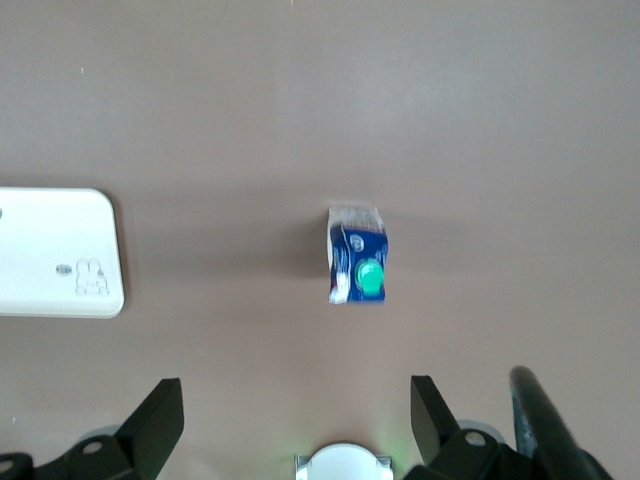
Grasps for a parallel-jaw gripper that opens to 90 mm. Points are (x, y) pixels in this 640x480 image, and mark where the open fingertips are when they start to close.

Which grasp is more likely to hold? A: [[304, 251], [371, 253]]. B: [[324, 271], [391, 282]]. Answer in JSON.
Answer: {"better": "B", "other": "finger_hits_object"}

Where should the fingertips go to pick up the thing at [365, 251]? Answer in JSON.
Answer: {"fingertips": [[323, 263], [390, 266]]}

